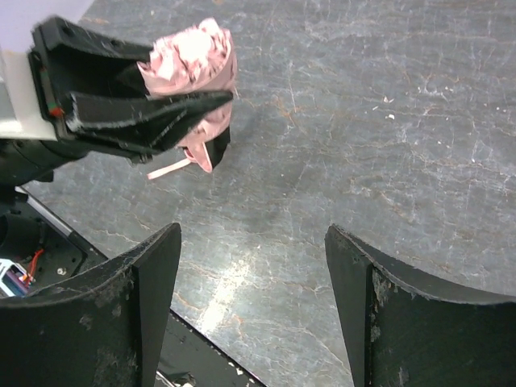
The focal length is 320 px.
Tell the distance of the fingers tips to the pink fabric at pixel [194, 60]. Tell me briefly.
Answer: Around 137 mm, I'd say.
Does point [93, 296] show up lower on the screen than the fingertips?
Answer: Yes.
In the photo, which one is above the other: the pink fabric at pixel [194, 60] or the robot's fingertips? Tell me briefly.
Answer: In the photo, the pink fabric at pixel [194, 60] is above the robot's fingertips.
